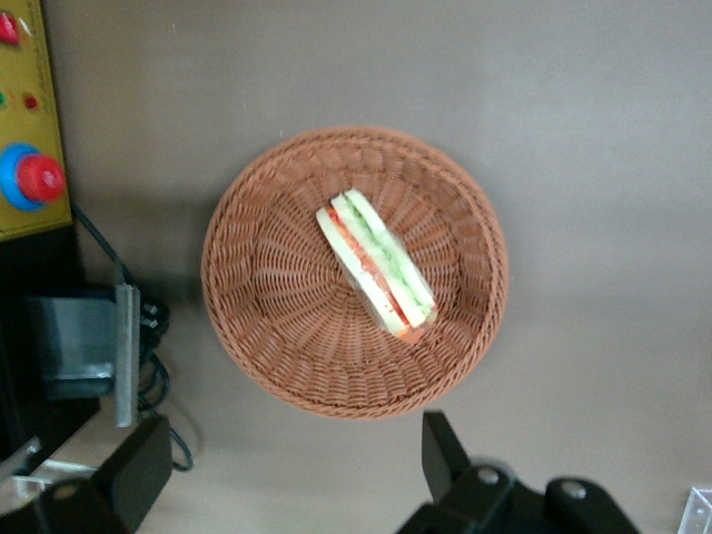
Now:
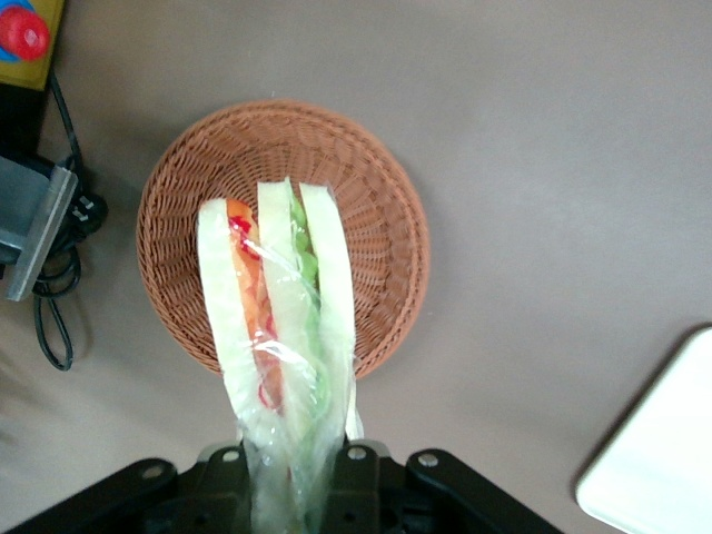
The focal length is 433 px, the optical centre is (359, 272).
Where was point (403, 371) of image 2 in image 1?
[507, 343]
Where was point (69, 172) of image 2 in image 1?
[130, 287]
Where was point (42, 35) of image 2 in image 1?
[57, 171]
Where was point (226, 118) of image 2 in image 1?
[253, 175]
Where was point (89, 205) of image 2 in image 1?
[152, 309]
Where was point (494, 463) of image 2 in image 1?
[631, 395]
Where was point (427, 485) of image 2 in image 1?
on the gripper
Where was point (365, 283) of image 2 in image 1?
[439, 275]
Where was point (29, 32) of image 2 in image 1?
[46, 174]
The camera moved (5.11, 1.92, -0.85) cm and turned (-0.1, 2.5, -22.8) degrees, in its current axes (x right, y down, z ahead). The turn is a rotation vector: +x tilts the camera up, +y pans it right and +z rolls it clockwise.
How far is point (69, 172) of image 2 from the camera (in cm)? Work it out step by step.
In image 1: (130, 287)
Lens distortion: small
Without the rotation = (130, 287) rotated by (0.1, -2.5, 22.8) degrees = (118, 191)
Shift in x = 118 − 69 = 49 px
Pixels from centre = 118 − 359 = -241 px
Depth = (focal length × move right − pixels from centre × move ahead) ÷ shift = (433 × 5.11 − (-241) × (-0.85)) ÷ 49 = (2212.63 − 204.85) ÷ 49 = 2007.78 ÷ 49 = 41.0 cm
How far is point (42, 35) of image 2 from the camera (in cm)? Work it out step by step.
In image 1: (57, 171)
Lens distortion: small
Without the rotation = (57, 171) rotated by (0.1, -2.5, 22.8) degrees = (94, 51)
Shift in x = 94 − 42 = 52 px
Pixels from centre = 94 − 359 = -265 px
Depth = (focal length × move right − pixels from centre × move ahead) ÷ shift = (433 × 5.11 − (-265) × (-0.85)) ÷ 52 = (2212.63 − 225.25) ÷ 52 = 1987.38 ÷ 52 = 38.2 cm
